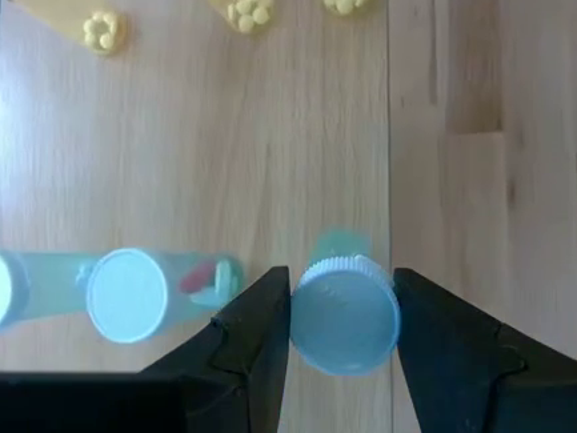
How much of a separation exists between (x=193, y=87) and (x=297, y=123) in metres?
0.051

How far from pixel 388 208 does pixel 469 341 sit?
0.099 meters

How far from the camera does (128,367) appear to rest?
0.189 metres

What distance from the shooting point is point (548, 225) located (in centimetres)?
27.6

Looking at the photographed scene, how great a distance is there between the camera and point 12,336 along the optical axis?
0.208 metres

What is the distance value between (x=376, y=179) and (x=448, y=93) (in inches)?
6.83

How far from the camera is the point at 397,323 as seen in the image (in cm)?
9.4

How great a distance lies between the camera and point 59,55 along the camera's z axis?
0.698 ft

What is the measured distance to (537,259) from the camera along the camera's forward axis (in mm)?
276

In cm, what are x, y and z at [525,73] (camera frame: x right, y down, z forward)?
(16.4, -9.8, 28.7)

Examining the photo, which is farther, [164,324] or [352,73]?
[352,73]

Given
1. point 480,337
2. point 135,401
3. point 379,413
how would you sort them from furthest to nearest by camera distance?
point 379,413
point 480,337
point 135,401

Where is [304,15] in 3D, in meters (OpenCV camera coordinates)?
(0.007, -0.084, 0.180)

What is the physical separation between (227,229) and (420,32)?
0.742 feet

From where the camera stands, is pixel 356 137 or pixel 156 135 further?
pixel 156 135

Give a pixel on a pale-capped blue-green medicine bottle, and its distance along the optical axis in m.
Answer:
(343, 317), 0.095 m

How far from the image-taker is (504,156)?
0.942ft

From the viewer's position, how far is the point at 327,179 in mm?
171
